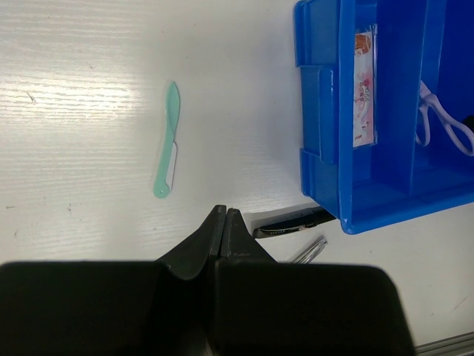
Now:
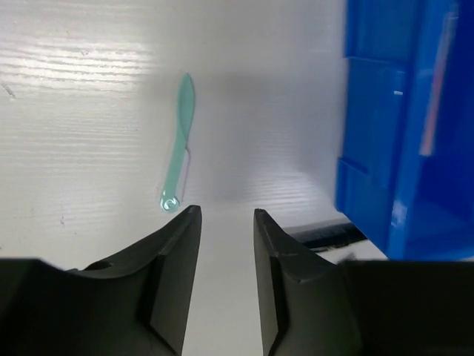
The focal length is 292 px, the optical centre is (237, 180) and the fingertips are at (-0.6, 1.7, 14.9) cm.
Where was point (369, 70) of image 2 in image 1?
[312, 74]
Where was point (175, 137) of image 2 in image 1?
[165, 133]
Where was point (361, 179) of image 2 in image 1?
[319, 164]
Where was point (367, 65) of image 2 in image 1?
[311, 70]
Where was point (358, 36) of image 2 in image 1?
[304, 50]
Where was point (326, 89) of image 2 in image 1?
[286, 93]
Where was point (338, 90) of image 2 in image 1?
[295, 94]
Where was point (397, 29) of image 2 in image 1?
[326, 41]
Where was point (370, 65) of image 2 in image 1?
[313, 70]
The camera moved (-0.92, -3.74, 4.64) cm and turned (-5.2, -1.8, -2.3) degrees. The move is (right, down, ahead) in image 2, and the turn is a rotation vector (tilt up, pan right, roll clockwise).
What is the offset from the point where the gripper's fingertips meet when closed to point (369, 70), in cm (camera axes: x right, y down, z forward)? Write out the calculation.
Match in image 1: (312, 74)
Lens distortion: small
Without the rotation = (312, 74) rotated by (5.2, 1.8, 2.3) degrees = (330, 45)
Disparity in x = 330 − 369 = -39 px
Pixels from centre = 330 − 237 = 93 px
Depth = (focal length × move right − pixels from centre × move ahead) / disparity = (292 × (-0.92) − 93 × 4.64) / (-39) = (-268.64 − 431.52) / (-39) = -700.16 / (-39) = 18.0 cm
Right of the camera = (x − centre x) × depth / focal length = (369 − 237) × 18.0 / 292 = 8.1 cm
Down from the camera = (y − centre y) × depth / focal length = (70 − 180) × 18.0 / 292 = -6.8 cm
Offset = (right, down, depth) − fingertips = (8.1, -6.8, 18.0) − (-0.6, 1.7, 14.9) = (8.7, -8.5, 3.1) cm
Between the fingers? no
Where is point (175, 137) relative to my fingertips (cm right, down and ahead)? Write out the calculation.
Match in image 1: (165, 133)
Lens distortion: small
Without the rotation = (165, 133) rotated by (5.2, 1.8, 2.3) degrees = (176, 103)
Disparity in y = 103 − 137 = -34 px
Pixels from centre = 103 − 180 = -77 px
Depth = (focal length × move down − pixels from centre × move ahead) / disparity = (292 × (-3.74) − (-77) × 4.64) / (-34) = (-1092.08 − (-357.28)) / (-34) = -734.8 / (-34) = 21.6 cm
Right of the camera = (x − centre x) × depth / focal length = (175 − 237) × 21.6 / 292 = -4.6 cm
Down from the camera = (y − centre y) × depth / focal length = (137 − 180) × 21.6 / 292 = -3.2 cm
Offset = (right, down, depth) − fingertips = (-4.6, -3.2, 21.6) − (-0.6, 1.7, 14.9) = (-4.0, -4.9, 6.7) cm
Between the fingers? no
